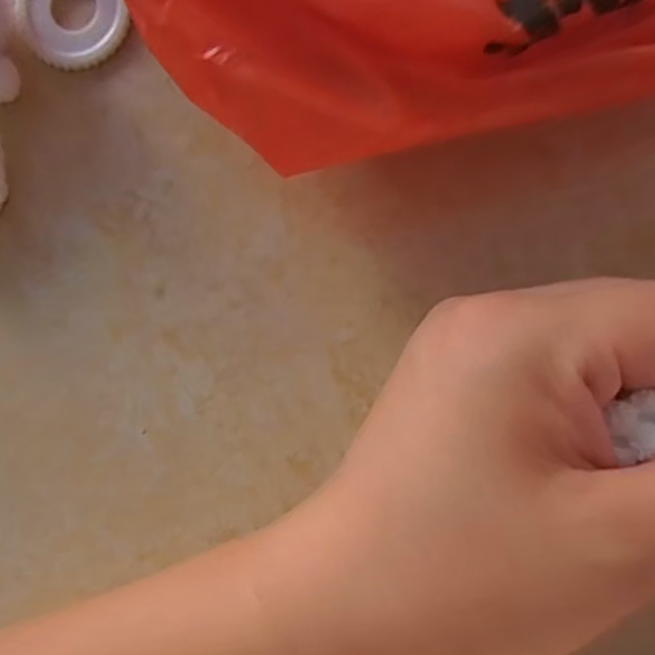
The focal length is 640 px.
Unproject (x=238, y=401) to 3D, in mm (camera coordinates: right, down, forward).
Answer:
(-28, 23, 194)

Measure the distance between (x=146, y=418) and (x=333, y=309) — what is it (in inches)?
2.64

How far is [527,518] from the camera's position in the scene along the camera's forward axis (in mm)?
108

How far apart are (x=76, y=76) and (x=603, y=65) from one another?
0.495 ft

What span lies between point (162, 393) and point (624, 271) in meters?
0.140

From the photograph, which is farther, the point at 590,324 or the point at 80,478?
the point at 80,478

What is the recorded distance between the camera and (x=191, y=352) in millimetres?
196

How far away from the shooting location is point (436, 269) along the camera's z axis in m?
0.195

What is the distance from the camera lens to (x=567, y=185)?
193mm

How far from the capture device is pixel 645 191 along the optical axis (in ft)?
0.634

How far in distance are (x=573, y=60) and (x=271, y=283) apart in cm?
9.6

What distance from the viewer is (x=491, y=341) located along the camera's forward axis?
11.9 cm

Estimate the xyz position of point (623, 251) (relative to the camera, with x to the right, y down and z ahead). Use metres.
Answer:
(0.083, -0.021, 0.191)

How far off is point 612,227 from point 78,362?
16.5cm

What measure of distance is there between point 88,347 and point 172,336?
28 millimetres

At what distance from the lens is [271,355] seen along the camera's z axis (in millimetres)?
195

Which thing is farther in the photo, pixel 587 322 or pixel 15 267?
pixel 15 267

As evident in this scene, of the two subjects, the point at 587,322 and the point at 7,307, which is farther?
the point at 7,307

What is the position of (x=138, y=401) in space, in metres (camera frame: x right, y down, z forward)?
(-0.060, 0.023, 0.196)

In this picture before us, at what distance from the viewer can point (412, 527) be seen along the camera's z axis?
4.50 inches

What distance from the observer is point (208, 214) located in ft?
0.654
